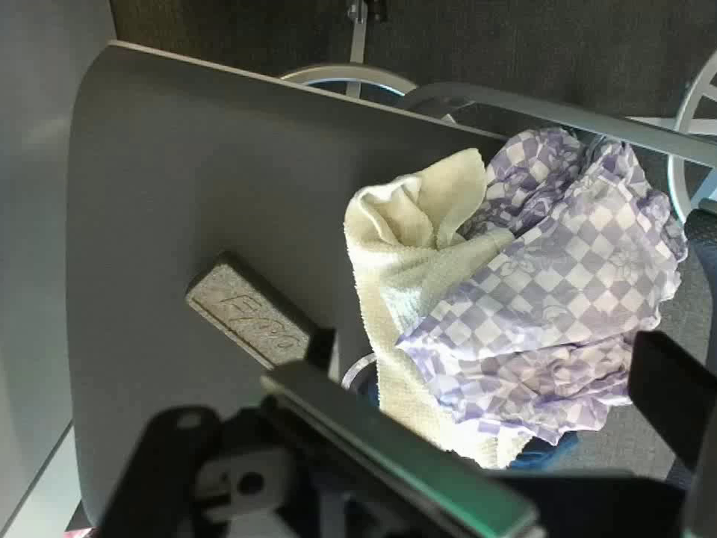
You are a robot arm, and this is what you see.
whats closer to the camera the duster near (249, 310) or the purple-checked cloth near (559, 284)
purple-checked cloth
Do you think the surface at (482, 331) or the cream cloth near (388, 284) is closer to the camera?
surface at (482, 331)
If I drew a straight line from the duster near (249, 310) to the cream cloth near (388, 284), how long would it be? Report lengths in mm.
126
